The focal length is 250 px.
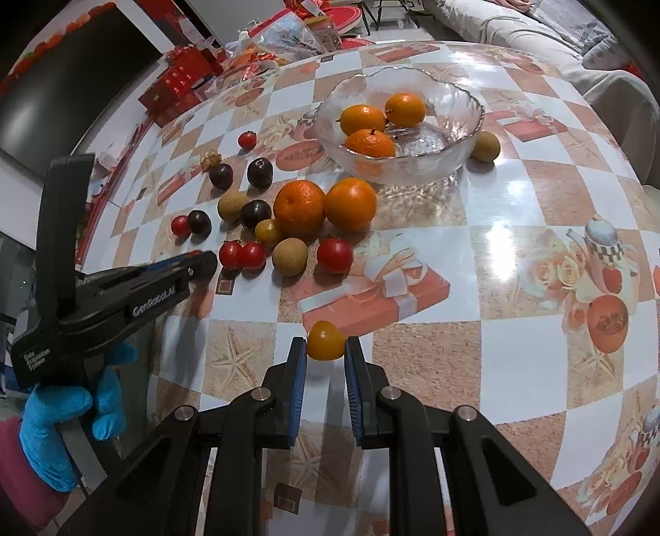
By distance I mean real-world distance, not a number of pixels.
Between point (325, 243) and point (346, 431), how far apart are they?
0.381 feet

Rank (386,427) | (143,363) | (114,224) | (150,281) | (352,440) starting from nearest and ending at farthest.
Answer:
(386,427)
(150,281)
(352,440)
(143,363)
(114,224)

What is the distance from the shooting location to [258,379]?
162mm

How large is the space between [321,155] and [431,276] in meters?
0.147

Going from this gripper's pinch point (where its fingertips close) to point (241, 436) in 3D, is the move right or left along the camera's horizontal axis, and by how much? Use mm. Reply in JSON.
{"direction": "left", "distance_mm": 23}

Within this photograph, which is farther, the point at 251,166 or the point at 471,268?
the point at 251,166

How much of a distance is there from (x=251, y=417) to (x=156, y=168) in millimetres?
459

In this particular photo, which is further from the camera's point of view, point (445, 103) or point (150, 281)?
point (445, 103)

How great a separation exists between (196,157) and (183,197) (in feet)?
0.255

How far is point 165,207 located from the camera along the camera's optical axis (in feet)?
0.928

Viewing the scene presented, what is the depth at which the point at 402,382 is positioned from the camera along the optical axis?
0.132 m

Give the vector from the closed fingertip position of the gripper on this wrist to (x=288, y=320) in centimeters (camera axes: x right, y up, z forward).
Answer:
(-2.5, 1.0, 4.0)

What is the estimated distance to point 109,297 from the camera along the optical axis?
88mm

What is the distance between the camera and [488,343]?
0.399 feet

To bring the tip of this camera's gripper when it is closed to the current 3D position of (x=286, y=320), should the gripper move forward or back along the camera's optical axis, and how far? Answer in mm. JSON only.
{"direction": "forward", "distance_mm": 41}

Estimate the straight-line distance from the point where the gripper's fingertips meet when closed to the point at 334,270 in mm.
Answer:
52

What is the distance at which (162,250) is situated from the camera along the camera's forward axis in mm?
251

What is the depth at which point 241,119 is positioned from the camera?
289mm

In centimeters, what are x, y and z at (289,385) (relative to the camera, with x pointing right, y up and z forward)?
(-1.2, -3.5, 8.0)

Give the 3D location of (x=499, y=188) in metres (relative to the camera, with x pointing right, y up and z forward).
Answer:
(0.130, 0.069, 0.146)

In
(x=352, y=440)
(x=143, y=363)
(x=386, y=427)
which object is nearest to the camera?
(x=386, y=427)

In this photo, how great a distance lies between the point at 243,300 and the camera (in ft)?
0.615

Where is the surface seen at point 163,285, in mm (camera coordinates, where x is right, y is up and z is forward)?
(-86, -2, 117)

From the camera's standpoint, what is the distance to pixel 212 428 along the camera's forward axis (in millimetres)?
62

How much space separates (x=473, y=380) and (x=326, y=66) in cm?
39.9

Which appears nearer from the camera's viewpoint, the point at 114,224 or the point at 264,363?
the point at 264,363

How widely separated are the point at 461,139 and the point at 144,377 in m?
0.325
